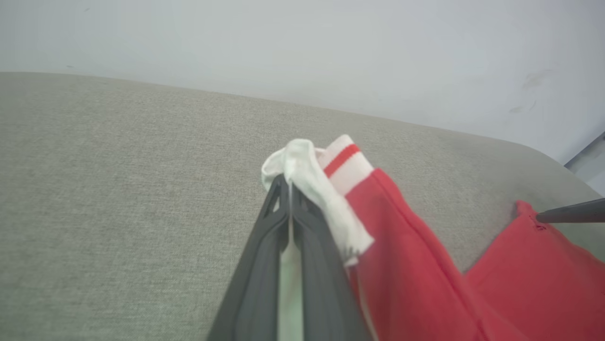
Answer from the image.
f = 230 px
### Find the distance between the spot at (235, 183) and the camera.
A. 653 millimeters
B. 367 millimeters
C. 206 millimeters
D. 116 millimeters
C.

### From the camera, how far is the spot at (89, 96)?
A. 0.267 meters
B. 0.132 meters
A.

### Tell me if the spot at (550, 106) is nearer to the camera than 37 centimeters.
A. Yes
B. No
B.

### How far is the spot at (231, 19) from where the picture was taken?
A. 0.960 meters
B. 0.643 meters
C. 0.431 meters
C.

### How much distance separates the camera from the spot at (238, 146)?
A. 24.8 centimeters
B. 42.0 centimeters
A.

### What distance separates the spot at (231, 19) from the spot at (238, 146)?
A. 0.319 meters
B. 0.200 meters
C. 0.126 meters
A.

